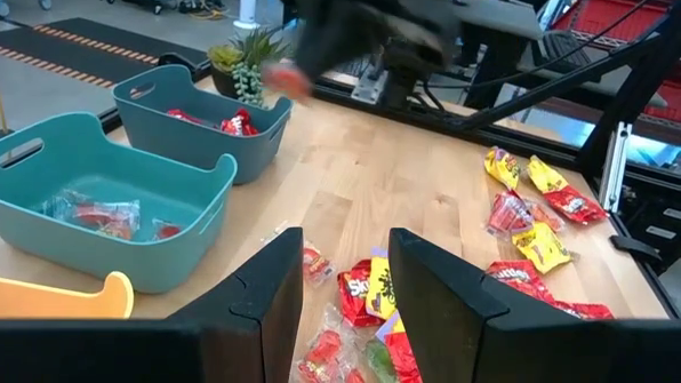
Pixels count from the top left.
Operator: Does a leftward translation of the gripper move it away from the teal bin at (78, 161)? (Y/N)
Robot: N
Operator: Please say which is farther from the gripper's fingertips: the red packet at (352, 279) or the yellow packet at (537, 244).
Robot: The yellow packet
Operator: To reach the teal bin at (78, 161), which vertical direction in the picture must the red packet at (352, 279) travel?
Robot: Up
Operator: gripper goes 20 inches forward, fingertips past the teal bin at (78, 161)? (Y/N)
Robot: Y
